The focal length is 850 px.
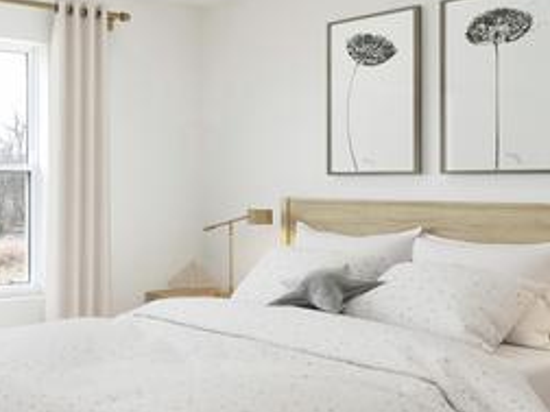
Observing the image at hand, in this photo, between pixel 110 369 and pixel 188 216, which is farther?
pixel 188 216

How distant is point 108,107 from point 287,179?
1161 mm

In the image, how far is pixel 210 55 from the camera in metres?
5.73

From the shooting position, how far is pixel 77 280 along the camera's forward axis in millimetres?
4885

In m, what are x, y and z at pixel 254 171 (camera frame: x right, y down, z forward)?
(-0.16, -0.21, 5.42)

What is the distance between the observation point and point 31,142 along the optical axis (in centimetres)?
498

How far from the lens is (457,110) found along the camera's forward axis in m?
4.49

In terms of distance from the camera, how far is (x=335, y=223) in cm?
488

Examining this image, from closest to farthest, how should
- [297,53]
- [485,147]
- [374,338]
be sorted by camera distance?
[374,338]
[485,147]
[297,53]

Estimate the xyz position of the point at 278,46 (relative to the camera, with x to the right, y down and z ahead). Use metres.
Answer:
(-0.02, -0.94, 5.30)

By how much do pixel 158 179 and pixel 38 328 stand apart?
7.24ft

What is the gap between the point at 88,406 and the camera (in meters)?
2.42

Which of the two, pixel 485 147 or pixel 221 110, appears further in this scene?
pixel 221 110

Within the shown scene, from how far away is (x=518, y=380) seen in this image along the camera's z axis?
318 cm

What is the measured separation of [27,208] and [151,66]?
4.07ft

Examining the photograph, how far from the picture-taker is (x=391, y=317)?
3.63 meters

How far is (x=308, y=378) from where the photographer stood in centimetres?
278

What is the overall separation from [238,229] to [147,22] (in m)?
1.44

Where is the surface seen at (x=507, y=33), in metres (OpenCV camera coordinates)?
(1.01, -0.77, 4.31)

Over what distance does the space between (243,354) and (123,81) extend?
262 cm

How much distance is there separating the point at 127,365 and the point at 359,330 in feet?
2.95

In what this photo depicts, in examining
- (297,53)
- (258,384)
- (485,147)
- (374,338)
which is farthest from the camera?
(297,53)

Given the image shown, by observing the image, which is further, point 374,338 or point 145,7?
point 145,7
